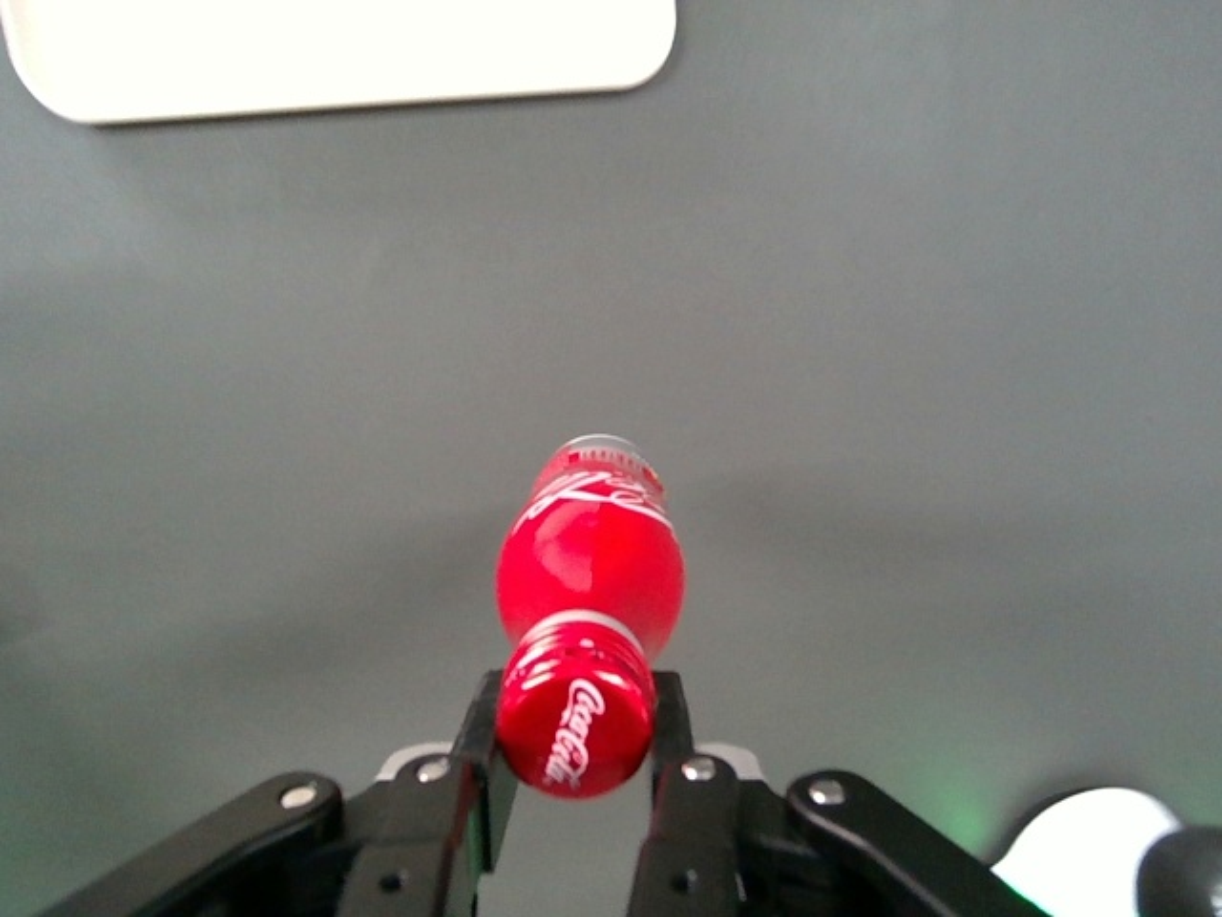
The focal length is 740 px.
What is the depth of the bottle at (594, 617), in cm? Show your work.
True span ~ 4.3 cm
Endpoints: (501, 617), (676, 617)
Span in pixels = 676 - 501 = 175 px
Depth = focal length * true span / span in pixels = 740 * 4.3 / 175 = 18.2 cm
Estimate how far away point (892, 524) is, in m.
0.50
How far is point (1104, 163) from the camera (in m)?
0.47
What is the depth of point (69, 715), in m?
0.48
